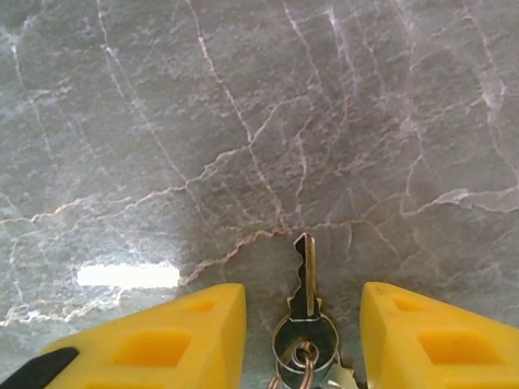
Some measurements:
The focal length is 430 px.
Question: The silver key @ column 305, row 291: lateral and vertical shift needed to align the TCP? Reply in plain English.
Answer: The planar move that aligns the end effector with the silver key @ column 305, row 291 is 0.0 inches left and 0.1 inches up.

